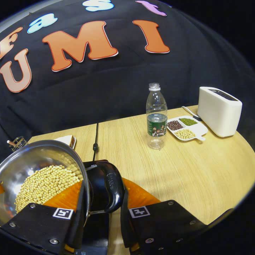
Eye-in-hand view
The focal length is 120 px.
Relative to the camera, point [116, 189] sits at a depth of 102 millimeters.
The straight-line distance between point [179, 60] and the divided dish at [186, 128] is 512 millimeters.
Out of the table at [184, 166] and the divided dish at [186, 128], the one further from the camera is the divided dish.
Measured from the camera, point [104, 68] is 522 millimeters away.
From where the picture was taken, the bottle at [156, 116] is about 318 millimeters away.
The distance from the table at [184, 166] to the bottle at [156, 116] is 192 millimeters.
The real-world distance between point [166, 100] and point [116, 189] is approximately 706 millimeters.
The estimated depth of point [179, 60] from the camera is 562 millimeters.
